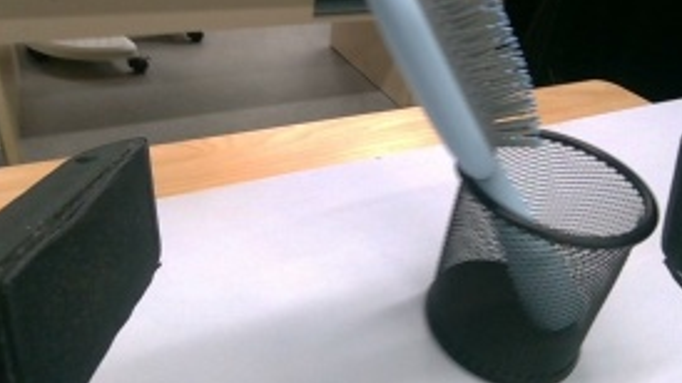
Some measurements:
> Give me a length estimate for the cup at (x=526, y=269). Tell me briefly.
The maximum extent of the cup at (x=526, y=269) is roughly 0.13 m.
> How much is the width of the cup at (x=526, y=269)? Tell me briefly.
In reality, the cup at (x=526, y=269) is 0.07 m wide.
